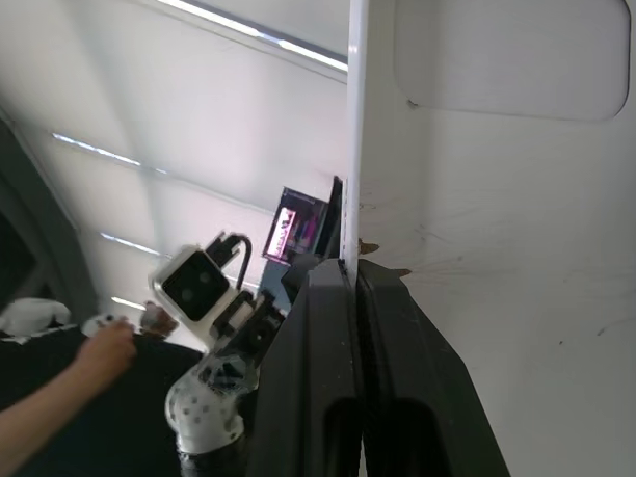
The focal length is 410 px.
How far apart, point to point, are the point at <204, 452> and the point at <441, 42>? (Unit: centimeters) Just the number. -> 36.2
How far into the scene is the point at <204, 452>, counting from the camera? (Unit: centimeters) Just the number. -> 35.3
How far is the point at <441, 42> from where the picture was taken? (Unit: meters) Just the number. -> 0.131
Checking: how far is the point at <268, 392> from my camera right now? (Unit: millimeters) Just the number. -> 63
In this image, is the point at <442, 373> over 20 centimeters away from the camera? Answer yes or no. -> no
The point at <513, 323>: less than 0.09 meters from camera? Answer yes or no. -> no
